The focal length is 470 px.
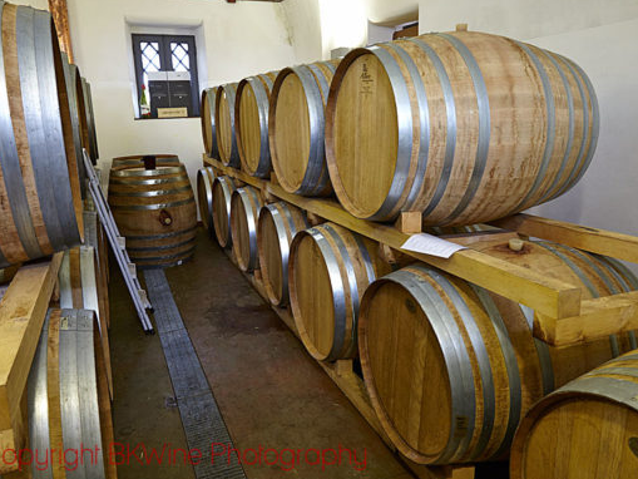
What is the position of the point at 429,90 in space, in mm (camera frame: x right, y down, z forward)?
(403, -543, 1708)

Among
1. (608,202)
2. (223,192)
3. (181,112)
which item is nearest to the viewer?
(608,202)

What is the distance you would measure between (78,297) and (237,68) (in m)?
5.83

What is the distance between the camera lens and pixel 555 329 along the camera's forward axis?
52.0 inches

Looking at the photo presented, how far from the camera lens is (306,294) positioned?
2.93 meters

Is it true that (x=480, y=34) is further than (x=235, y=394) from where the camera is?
No

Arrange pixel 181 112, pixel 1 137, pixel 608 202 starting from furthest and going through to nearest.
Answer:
pixel 181 112
pixel 608 202
pixel 1 137

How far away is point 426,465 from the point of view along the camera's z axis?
207cm

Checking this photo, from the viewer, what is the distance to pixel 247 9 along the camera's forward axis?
7047 mm

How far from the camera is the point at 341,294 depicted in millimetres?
2450

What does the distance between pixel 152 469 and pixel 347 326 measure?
119 centimetres

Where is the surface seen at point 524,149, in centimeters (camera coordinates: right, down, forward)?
(78, -34, 178)

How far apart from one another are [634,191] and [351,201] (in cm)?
159

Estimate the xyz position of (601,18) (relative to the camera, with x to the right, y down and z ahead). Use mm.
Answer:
(1582, -1242, 2630)

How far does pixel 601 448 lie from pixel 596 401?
4.3 inches

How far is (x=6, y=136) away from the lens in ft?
3.96

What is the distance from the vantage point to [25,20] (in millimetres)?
1266

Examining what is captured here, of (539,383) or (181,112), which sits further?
(181,112)

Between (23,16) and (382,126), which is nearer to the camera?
(23,16)

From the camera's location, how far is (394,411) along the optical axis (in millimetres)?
2102

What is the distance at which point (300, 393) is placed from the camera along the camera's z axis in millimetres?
2852

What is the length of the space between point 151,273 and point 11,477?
4.05 metres

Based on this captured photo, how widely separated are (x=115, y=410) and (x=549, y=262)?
2444 millimetres
